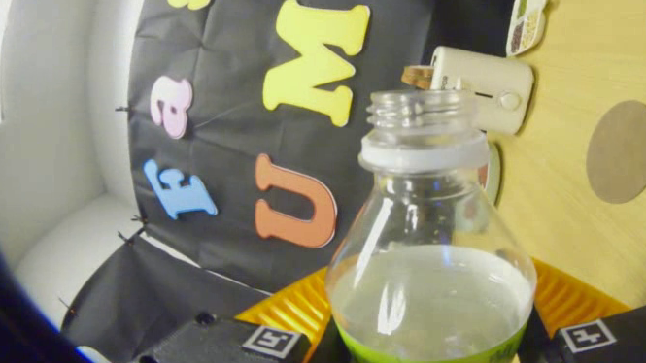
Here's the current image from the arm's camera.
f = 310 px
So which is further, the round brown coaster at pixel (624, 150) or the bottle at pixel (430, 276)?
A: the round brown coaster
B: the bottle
A
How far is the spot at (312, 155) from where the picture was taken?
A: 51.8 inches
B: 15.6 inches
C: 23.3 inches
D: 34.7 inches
D
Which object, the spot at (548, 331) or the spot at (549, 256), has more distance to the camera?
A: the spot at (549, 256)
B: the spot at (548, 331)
A
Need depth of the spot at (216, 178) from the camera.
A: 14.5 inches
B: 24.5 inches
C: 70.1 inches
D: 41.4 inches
D
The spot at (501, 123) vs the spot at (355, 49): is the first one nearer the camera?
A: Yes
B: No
A
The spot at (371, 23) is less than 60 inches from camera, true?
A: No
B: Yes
B
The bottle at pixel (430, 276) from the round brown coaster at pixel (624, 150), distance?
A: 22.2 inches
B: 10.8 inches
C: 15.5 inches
B
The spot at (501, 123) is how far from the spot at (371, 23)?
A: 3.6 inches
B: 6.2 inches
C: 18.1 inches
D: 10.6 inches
C
